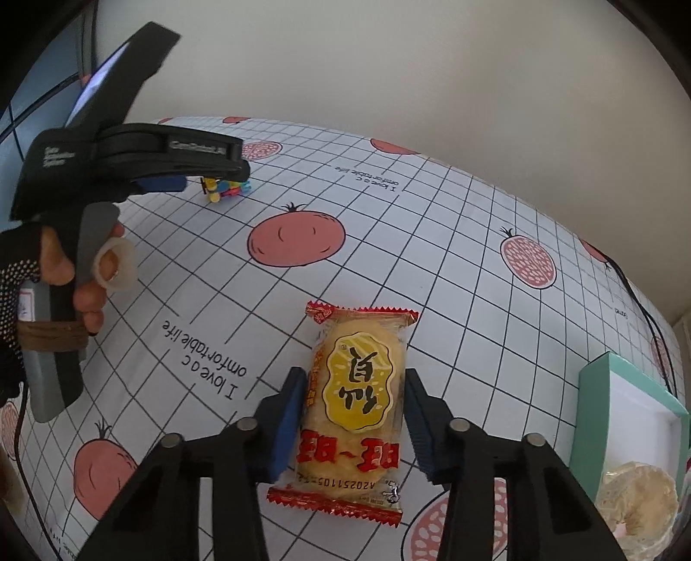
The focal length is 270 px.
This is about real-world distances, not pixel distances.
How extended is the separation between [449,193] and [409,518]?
0.270 metres

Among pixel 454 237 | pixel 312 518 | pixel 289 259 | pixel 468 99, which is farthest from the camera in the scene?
pixel 468 99

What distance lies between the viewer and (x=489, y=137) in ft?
0.931

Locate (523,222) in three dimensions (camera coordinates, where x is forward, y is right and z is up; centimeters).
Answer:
(23.1, 18.5, 8.8)

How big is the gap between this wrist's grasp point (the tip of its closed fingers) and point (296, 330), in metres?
0.041

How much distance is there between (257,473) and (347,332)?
71mm

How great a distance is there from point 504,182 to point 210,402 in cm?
43.3

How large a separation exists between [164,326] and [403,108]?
15.90 inches

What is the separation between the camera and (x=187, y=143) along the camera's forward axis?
0.308 ft

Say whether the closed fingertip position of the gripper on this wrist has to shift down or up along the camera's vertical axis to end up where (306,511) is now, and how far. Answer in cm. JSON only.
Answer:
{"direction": "down", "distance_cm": 5.8}

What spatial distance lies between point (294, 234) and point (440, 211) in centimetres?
13.0

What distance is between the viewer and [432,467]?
66 mm

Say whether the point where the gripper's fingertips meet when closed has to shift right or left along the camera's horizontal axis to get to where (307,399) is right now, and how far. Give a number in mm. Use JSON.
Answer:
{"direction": "left", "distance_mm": 19}

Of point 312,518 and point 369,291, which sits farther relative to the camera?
point 369,291

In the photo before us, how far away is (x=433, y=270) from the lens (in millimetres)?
178

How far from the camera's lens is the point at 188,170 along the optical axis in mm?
104

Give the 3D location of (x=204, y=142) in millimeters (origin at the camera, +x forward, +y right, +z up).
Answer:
(103, -75, 84)

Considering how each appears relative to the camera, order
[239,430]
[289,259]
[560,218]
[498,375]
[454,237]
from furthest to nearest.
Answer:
[560,218]
[454,237]
[289,259]
[498,375]
[239,430]

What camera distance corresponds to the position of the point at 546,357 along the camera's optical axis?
144 mm

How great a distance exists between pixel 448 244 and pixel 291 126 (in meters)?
0.300

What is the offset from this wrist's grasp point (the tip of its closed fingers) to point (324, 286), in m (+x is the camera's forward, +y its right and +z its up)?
(0.034, -0.017, 0.047)

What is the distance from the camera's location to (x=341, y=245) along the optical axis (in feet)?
0.603

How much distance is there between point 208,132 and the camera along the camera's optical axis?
0.103m

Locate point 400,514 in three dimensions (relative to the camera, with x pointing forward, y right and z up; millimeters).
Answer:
(78, 20, -81)

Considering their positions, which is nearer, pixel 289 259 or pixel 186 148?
pixel 186 148

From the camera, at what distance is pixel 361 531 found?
0.290 ft
